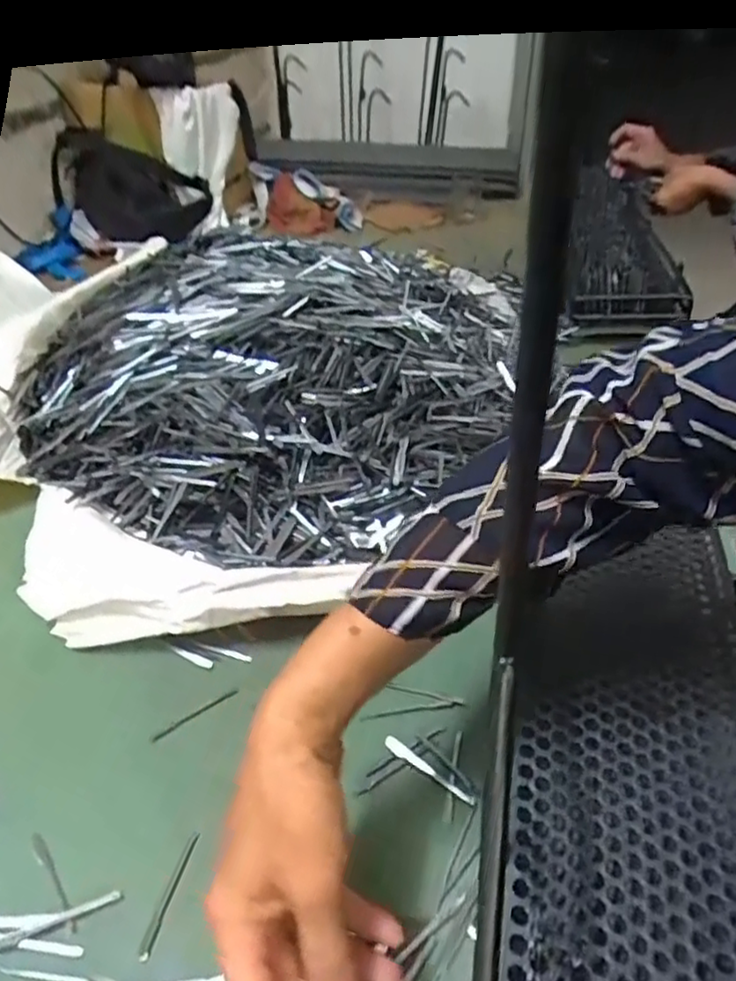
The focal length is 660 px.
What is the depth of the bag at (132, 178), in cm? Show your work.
Endpoints: (53, 148), (205, 218)
True span ~ 30.5 cm
Apparent span = sqrt((205 - 53)**2 + (218 - 148)**2) = 167 px
Depth = focal length * true span / apparent span = 660 * 30.5 / 167 = 120.5 cm
